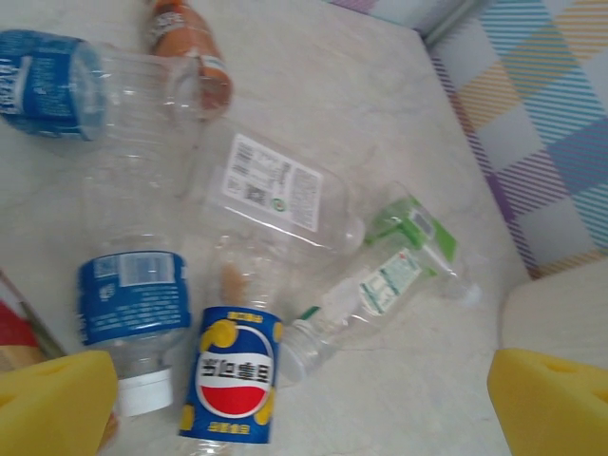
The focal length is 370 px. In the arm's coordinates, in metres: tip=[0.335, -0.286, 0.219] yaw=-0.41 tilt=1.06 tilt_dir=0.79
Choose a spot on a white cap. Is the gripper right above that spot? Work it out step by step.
White cap: at (146, 393)
Where the gripper would land: (150, 402)
Gap right in the picture ≈ -0.003 m
Gap up in the picture ≈ 0.004 m
Picture right, in the arm's axes = (cos(yaw), sin(yaw)) = (cos(-0.41), sin(-0.41)) = (0.917, -0.399)
Picture up, in the arm's axes = (-sin(yaw), cos(yaw)) = (0.399, 0.917)
Move = gap right × picture right + gap up × picture up = -0.003 × (0.917, -0.399) + 0.004 × (0.399, 0.917) = (-0.001, 0.005) m
New position = tip + move = (0.335, -0.286) + (-0.001, 0.005) = (0.334, -0.281) m
Distance to move = √((-0.001)² + 0.005²) = 0.005 m
Lined up (within 0.02 m)? 0.005 < 0.02, so yes
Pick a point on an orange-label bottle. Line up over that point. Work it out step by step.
Orange-label bottle: at (178, 32)
Where the gripper would land: (150, 402)
Gap right in the picture ≈ -0.031 m, ignoring height (the point only appears right of the landing spot because of the viewpoint)
Gap up in the picture ≈ 0.270 m
Picture right, in the arm's axes = (cos(yaw), sin(yaw)) = (cos(-0.41), sin(-0.41)) = (0.917, -0.399)
Picture up, in the arm's axes = (-sin(yaw), cos(yaw)) = (0.399, 0.917)
Move = gap right × picture right + gap up × picture up = -0.031 × (0.917, -0.399) + 0.270 × (0.399, 0.917) = (0.079, 0.260) m
New position = tip + move = (0.335, -0.286) + (0.079, 0.260) = (0.414, -0.026) m
Distance to move = √(0.079² + 0.260²) = 0.272 m
Lined up to begin with (within 0.02 m)? 0.272 ≥ 0.02, so no
